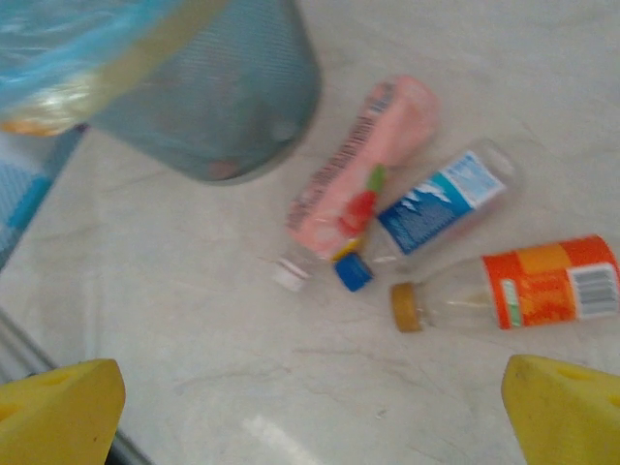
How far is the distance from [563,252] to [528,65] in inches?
7.79

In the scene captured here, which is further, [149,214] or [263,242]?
[149,214]

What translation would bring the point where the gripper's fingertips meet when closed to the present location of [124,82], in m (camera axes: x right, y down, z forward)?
(-0.109, -0.125, 0.132)

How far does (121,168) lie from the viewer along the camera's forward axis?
1.606 ft

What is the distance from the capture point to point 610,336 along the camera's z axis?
0.279 metres

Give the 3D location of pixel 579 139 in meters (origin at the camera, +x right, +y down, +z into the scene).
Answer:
(0.234, -0.081, 0.321)

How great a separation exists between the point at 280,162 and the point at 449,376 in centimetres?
26.1

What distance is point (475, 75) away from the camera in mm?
366

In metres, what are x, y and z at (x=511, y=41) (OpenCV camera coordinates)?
(0.199, -0.186, 0.363)

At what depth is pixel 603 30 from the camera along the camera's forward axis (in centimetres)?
33.8

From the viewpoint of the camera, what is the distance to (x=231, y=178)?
1.354 feet

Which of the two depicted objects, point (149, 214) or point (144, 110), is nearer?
point (144, 110)

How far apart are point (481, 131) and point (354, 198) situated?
0.480 feet

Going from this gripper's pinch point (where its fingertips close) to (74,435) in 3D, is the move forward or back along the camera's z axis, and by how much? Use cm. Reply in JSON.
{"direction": "back", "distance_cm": 1.8}

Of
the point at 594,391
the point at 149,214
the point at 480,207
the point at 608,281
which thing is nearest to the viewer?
the point at 594,391

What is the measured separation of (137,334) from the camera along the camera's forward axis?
41.6 cm

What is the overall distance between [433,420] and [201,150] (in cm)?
30.0

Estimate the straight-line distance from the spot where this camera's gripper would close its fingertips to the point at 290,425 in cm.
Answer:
28.1

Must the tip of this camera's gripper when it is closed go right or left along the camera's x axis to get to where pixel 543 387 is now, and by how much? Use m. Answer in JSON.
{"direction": "right", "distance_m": 0.048}

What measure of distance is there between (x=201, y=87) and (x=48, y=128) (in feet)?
0.324

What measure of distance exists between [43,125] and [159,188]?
0.778 feet

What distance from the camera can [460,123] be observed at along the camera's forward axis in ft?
1.176

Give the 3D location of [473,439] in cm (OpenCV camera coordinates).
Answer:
(12.9, 15.8, 29.1)

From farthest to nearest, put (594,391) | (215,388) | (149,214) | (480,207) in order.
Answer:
(149,214)
(215,388)
(480,207)
(594,391)

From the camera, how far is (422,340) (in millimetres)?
321

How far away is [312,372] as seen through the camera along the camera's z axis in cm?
34.4

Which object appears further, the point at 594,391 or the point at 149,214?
the point at 149,214
